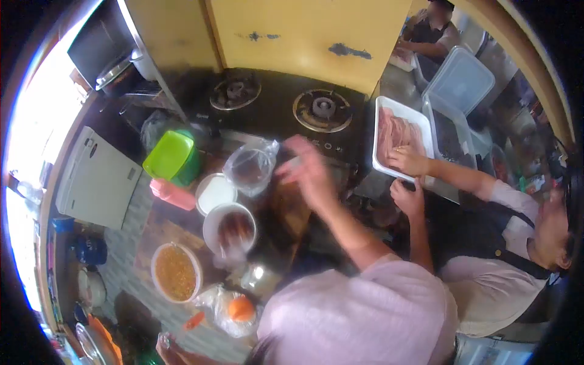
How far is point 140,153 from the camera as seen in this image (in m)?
1.268

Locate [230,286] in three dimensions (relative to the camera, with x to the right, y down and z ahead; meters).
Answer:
(-0.217, 0.328, 0.548)

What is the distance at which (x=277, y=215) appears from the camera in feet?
2.099

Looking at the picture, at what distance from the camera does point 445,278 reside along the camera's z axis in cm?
29.5

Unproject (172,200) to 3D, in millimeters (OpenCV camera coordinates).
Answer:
(-399, 34, 516)

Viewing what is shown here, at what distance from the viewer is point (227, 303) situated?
521mm

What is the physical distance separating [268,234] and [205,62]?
0.988m

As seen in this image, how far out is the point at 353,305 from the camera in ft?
0.627

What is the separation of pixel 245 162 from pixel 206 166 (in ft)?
0.858

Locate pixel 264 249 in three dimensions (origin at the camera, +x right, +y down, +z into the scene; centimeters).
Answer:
(-10.5, 20.5, 61.3)

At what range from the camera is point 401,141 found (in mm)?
537

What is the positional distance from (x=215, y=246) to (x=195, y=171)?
33.6 cm

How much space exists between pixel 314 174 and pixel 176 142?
0.530 metres

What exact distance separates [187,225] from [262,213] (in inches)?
14.03

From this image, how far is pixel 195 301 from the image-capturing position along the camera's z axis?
1.610 feet

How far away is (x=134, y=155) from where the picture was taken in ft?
4.122

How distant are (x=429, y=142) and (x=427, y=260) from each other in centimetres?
39.8

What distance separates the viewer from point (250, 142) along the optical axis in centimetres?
57.2
